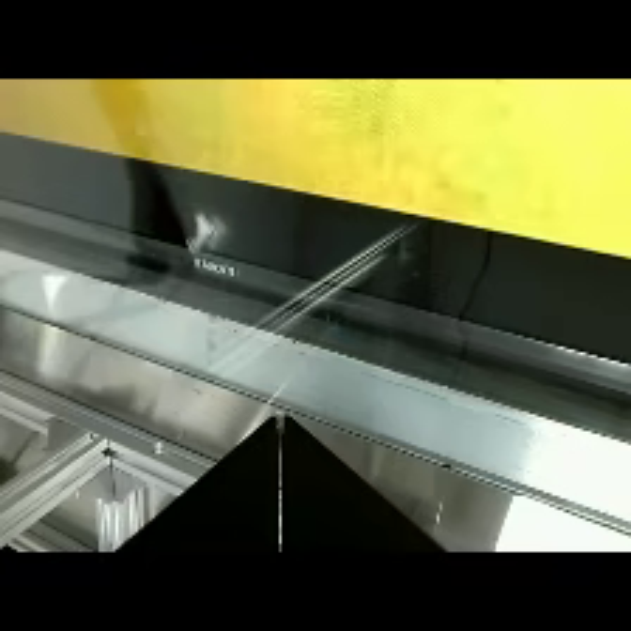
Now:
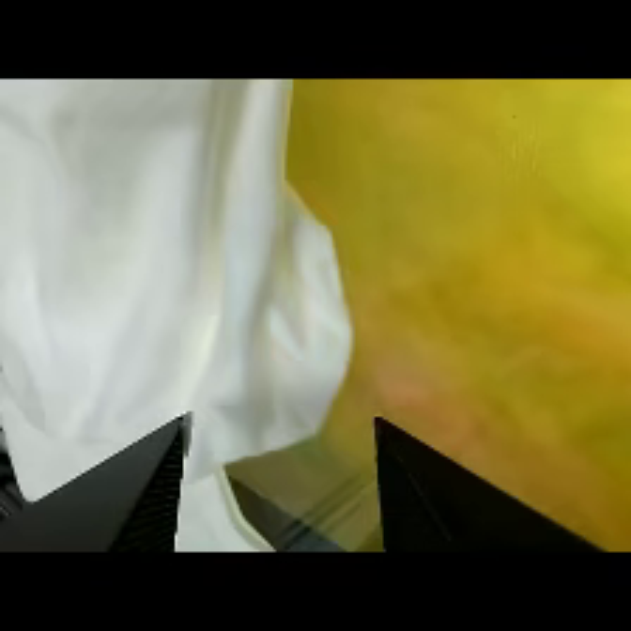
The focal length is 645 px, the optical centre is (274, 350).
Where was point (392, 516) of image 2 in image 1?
on the gripper
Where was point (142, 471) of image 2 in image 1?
on the gripper
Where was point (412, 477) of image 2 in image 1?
on the gripper
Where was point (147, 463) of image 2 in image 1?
on the gripper
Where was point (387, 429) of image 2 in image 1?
on the gripper
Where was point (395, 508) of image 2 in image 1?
on the gripper
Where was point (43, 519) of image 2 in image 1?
on the gripper
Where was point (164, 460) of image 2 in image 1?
on the gripper
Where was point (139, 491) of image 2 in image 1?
on the gripper
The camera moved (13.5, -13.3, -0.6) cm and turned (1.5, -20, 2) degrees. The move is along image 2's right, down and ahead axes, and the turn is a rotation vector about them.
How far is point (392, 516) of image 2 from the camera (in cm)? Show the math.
Match in image 1: it moves with the camera, so can't triangulate
Depth by eye: about 17.8 cm
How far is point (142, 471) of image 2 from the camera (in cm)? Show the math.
Match in image 1: it moves with the camera, so can't triangulate
Depth by eye: about 15.7 cm
